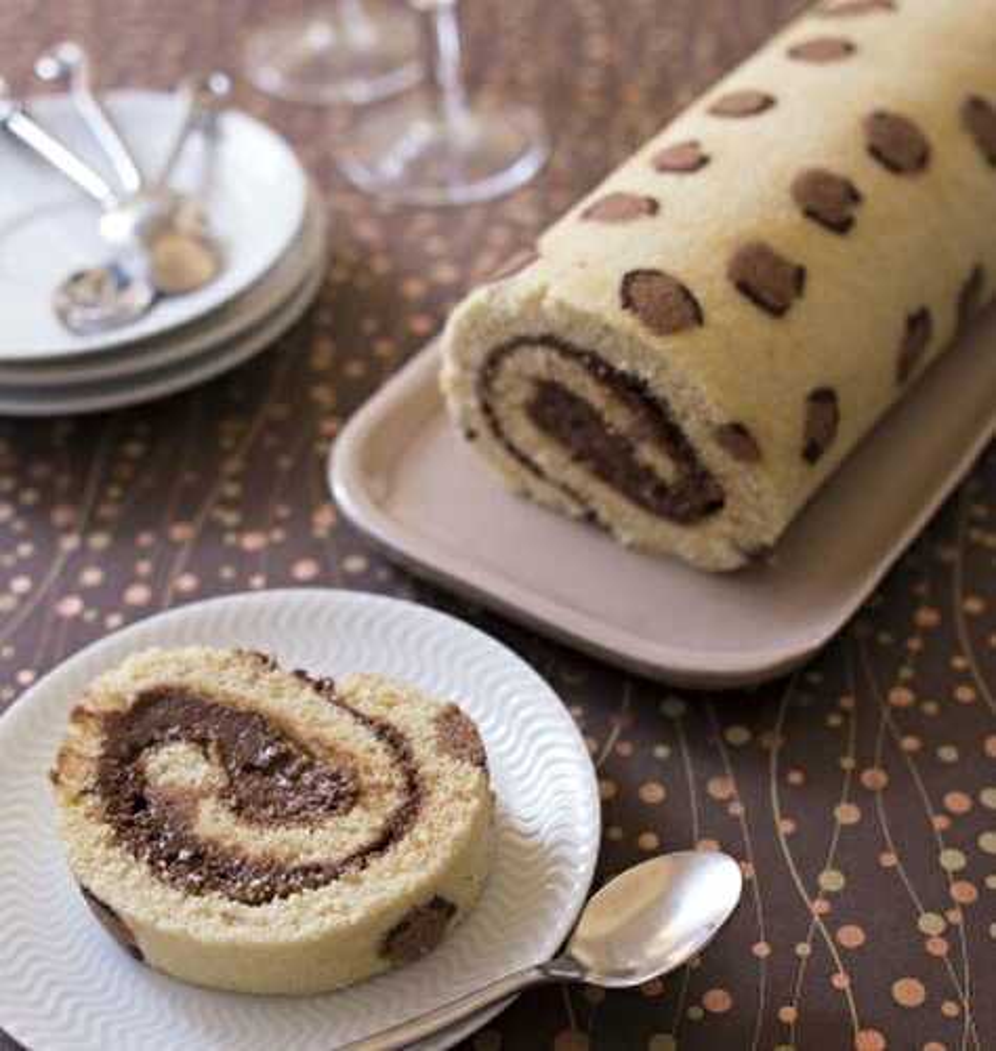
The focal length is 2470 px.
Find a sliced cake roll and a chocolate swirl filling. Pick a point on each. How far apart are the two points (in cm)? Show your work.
Sliced cake roll: pixel (272, 820), depth ≈ 52.1 cm
Chocolate swirl filling: pixel (246, 791), depth ≈ 52.6 cm
Difference across the image ≈ 0.8 cm
Depth difference = 52.6 - 52.1 = 0.5 cm
Distance = sqrt(difference across the image^2 + depth difference^2) = sqrt(0.8^2 + 0.5^2) = 0.9 cm
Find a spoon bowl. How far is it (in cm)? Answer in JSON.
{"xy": [654, 917], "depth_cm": 51.7}
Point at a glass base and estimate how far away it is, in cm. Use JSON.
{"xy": [444, 152], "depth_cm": 77.2}
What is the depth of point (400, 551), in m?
0.609
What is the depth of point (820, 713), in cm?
57.6
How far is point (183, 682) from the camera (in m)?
0.548
